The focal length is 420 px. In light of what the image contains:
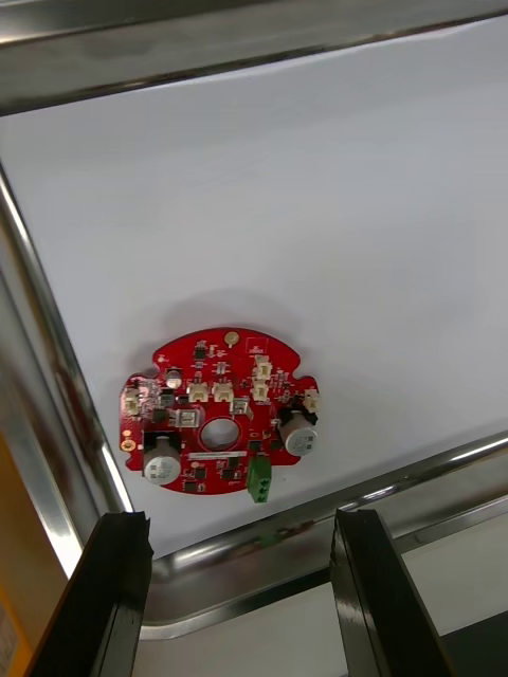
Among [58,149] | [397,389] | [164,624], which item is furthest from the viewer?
[397,389]

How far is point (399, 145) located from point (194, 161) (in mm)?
94

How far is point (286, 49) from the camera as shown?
0.548 ft

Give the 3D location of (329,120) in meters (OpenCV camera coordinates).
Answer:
(0.037, -0.090, 0.180)

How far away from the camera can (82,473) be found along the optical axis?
0.182 metres

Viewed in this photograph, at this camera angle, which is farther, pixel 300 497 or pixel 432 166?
pixel 300 497

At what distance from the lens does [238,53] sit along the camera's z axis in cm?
16.2

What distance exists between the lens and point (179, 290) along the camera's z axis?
0.602ft

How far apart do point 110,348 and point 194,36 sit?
0.414ft

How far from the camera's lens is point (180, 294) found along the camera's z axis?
0.604 feet

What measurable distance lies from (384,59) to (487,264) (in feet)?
0.366

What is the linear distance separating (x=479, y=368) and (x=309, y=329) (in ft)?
0.343

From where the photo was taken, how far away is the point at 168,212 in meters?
0.175

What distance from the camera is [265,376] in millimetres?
183

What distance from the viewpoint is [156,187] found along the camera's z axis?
0.171 metres

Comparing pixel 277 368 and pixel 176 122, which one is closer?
pixel 176 122

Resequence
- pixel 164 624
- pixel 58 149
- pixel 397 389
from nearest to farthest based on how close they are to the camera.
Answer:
1. pixel 58 149
2. pixel 164 624
3. pixel 397 389

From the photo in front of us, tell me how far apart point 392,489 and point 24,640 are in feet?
0.670

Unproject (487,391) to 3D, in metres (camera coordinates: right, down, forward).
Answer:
(0.138, 0.036, 0.233)

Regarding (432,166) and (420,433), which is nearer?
(432,166)

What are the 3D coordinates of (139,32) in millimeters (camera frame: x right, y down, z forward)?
(-35, -99, 137)

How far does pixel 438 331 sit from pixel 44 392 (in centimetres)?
19.1

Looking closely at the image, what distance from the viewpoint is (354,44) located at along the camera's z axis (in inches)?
6.83
